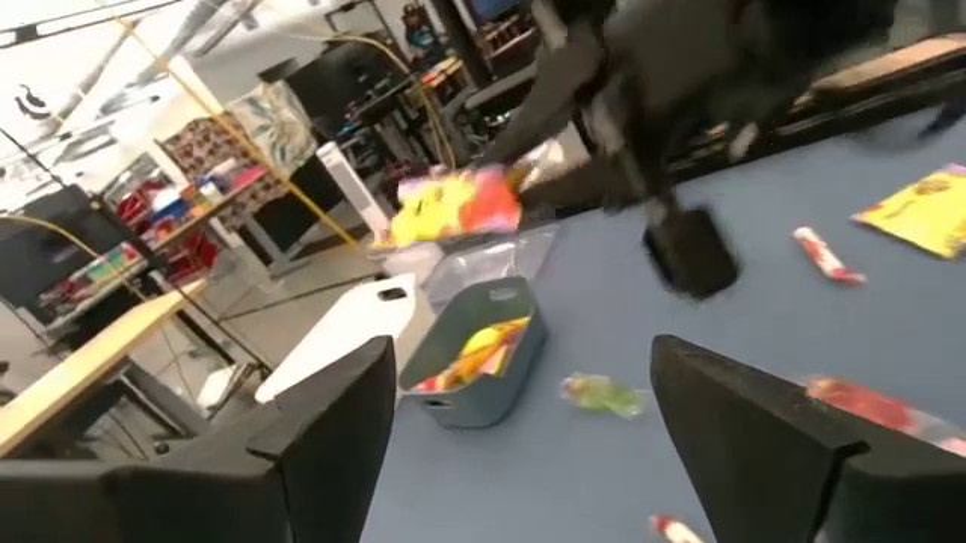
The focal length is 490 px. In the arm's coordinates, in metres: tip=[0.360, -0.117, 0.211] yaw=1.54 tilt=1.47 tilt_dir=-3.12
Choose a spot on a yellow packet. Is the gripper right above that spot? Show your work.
Yellow packet: at (921, 213)
Spot straight below the gripper: below the image
Error right in the image ≈ 0.256 m
Error up in the image ≈ 0.259 m
Image right, in the arm's axes = (cos(yaw), sin(yaw)) = (cos(1.54), sin(1.54)) = (0.031, 1.000)
Image up, in the arm's axes = (-sin(yaw), cos(yaw)) = (-1.000, 0.031)
Move = error right × image right + error up × image up = 0.256 × (0.031, 1.000) + 0.259 × (-1.000, 0.031) = (-0.251, 0.264) m
New position = tip + move = (0.360, -0.117) + (-0.251, 0.264) = (0.109, 0.147) m
Distance to move = √((-0.251)² + 0.264²) = 0.364 m
Lined up (within 0.02 m)? 0.364 ≥ 0.02, so no
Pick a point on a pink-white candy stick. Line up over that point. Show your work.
Pink-white candy stick: at (823, 257)
Spot straight below the gripper: below the image
Error right in the image ≈ 0.181 m
Error up in the image ≈ 0.254 m
Image right, in the arm's axes = (cos(yaw), sin(yaw)) = (cos(1.54), sin(1.54)) = (0.031, 1.000)
Image up, in the arm's axes = (-sin(yaw), cos(yaw)) = (-1.000, 0.031)
Move = error right × image right + error up × image up = 0.181 × (0.031, 1.000) + 0.254 × (-1.000, 0.031) = (-0.248, 0.189) m
New position = tip + move = (0.360, -0.117) + (-0.248, 0.189) = (0.112, 0.072) m
Distance to move = √((-0.248)² + 0.189²) = 0.312 m
Lined up before the move (within 0.02 m)? 0.312 ≥ 0.02, so no
